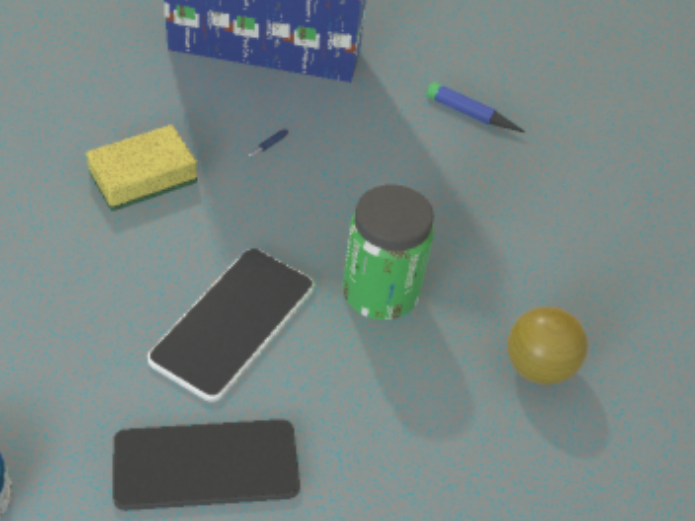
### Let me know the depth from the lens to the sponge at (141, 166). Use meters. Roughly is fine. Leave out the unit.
0.95

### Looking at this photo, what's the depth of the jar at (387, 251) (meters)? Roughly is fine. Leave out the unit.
0.82

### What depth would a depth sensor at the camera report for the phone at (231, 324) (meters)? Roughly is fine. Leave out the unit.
0.86

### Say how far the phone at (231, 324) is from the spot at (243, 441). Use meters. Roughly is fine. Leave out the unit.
0.12

